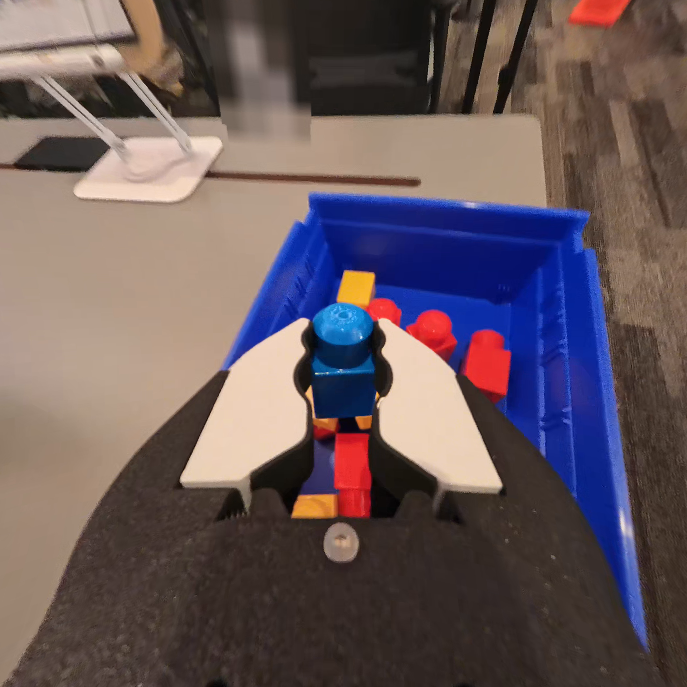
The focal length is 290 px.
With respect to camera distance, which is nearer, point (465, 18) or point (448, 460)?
point (448, 460)

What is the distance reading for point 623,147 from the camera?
4.706ft

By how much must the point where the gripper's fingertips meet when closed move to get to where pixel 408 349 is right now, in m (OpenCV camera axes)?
(0.024, 0.011, -0.038)

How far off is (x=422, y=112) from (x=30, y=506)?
1.323 meters

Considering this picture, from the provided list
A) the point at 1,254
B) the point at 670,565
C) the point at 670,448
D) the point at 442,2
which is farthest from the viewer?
the point at 670,448

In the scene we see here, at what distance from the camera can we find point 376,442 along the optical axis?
0.072 m

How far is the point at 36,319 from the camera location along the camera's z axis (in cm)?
36.5

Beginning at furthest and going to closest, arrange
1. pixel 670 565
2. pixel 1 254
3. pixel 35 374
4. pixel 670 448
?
pixel 670 448 > pixel 670 565 > pixel 1 254 > pixel 35 374

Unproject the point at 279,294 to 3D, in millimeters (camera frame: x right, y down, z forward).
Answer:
(-49, -38, 223)

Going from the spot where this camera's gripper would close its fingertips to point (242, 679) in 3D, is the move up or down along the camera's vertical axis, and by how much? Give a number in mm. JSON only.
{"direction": "down", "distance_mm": 52}

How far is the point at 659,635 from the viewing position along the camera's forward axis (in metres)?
0.677

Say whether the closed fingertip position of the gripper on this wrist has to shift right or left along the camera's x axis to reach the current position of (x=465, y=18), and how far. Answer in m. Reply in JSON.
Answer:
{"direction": "right", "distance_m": 0.959}

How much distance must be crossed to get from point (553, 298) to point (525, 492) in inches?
7.91

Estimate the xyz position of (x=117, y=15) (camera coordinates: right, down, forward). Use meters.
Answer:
(-0.232, -0.336, 0.295)

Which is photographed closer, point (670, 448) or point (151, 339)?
point (151, 339)

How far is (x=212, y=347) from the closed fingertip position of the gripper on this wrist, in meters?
0.222

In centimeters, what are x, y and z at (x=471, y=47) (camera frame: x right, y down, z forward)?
(91.9, -211.9, 206.5)

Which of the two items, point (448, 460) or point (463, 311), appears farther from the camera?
point (463, 311)

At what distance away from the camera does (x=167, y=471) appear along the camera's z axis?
2.50 inches

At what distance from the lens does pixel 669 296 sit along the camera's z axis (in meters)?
1.053

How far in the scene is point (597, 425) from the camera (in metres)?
0.147

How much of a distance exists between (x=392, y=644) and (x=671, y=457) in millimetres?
1261

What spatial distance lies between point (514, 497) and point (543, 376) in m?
0.176

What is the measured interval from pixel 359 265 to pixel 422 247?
0.069 m

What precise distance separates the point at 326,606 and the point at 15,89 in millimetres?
3180

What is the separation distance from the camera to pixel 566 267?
20.6cm

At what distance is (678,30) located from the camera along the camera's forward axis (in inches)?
72.76
